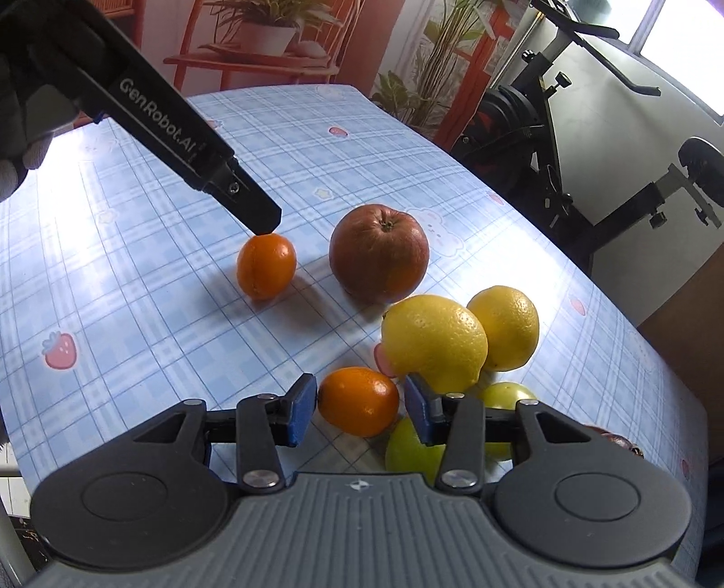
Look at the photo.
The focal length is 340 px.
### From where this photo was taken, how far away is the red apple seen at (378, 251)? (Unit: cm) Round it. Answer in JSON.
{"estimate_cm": 20}

